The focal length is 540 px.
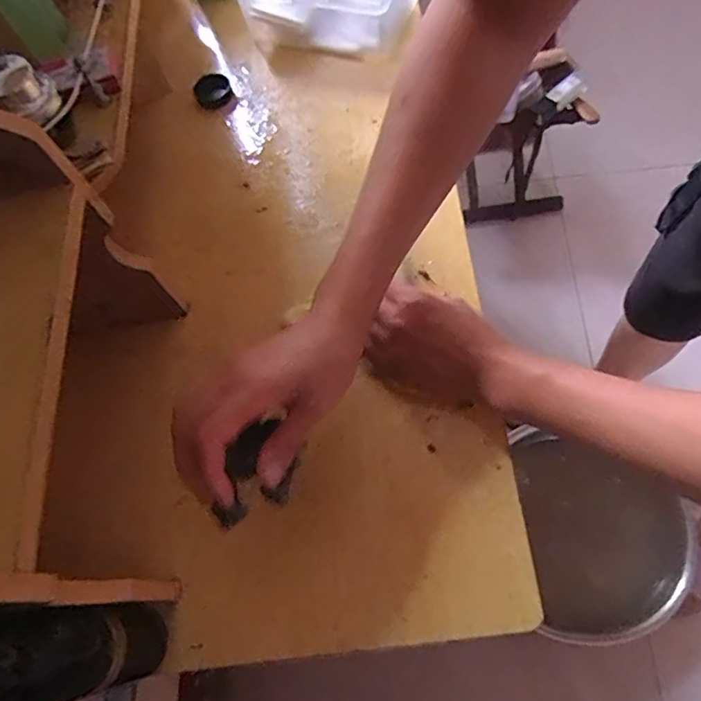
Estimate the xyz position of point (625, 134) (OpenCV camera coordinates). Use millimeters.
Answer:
(654, -511, 1253)

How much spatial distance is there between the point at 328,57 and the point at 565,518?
79.0 cm

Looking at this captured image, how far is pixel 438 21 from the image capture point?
31.7cm

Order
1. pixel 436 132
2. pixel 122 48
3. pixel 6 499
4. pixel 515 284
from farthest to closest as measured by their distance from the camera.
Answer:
pixel 515 284 > pixel 122 48 > pixel 436 132 > pixel 6 499

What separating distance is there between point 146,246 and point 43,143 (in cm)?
19.3

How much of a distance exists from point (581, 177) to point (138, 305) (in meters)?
1.15

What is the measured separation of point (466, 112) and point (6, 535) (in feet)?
1.10

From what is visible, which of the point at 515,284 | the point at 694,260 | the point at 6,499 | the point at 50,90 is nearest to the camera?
the point at 6,499

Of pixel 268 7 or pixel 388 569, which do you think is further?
pixel 268 7

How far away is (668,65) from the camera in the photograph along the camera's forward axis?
1.21 metres

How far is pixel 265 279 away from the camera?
0.50 meters

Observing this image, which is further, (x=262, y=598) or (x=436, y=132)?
(x=262, y=598)

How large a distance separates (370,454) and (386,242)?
6.55 inches

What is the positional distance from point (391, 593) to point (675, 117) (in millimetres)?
1318

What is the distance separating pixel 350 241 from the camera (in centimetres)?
33.7

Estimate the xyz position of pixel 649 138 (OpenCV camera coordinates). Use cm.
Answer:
(70.3, -49.5, 123.6)

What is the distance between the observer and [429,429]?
1.346ft

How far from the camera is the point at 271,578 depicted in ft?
1.27

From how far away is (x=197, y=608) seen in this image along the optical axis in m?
0.38

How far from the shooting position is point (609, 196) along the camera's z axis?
49.62 inches

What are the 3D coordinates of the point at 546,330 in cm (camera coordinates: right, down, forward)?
(44.3, -4.3, 118.3)

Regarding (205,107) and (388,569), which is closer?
(388,569)

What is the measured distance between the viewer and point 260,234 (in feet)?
1.68
